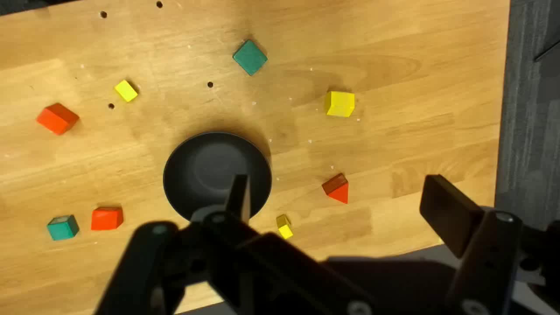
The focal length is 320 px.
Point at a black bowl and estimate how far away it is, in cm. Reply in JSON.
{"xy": [216, 155], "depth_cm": 56.1}
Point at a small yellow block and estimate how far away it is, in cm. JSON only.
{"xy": [339, 99], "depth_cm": 52.1}
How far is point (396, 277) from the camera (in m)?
0.089
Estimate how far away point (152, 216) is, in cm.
58.9
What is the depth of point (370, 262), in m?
0.096
